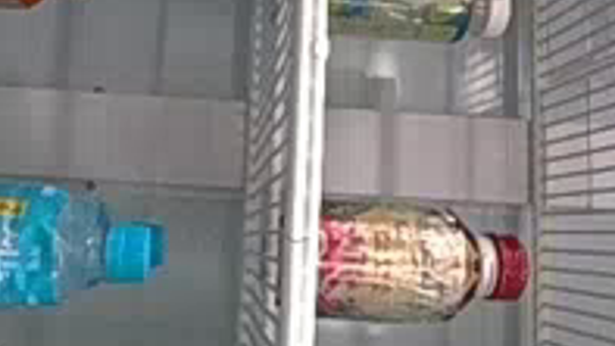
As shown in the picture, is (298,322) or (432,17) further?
(432,17)

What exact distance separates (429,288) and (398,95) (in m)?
0.35

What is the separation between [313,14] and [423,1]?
214 mm

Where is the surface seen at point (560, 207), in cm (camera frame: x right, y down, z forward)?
(23.8, 3.2, 67.5)

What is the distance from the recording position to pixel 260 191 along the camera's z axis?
1.876 feet

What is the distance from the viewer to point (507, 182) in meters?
0.68

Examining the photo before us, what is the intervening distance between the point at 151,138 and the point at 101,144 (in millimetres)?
47

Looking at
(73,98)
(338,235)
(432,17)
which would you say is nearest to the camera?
(338,235)

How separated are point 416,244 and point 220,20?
38.7 cm

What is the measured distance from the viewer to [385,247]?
1.216 feet

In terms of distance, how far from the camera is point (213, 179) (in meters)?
0.64

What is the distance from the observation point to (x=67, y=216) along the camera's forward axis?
1.106ft

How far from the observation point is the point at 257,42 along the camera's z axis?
64.6 centimetres

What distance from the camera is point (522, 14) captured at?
70.8 cm

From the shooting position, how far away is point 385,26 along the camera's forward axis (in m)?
0.52

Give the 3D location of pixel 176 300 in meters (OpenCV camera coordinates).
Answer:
(-0.125, 0.121, 0.638)

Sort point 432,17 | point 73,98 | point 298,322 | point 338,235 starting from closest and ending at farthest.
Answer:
1. point 298,322
2. point 338,235
3. point 432,17
4. point 73,98

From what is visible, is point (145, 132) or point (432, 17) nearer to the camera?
point (432, 17)

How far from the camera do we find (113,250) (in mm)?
349

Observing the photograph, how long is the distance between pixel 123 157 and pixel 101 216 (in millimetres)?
284

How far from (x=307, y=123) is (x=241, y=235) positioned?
35.5 cm

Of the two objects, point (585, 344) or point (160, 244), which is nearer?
point (160, 244)

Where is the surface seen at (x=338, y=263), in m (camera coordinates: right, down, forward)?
(0.015, 0.048, 0.368)
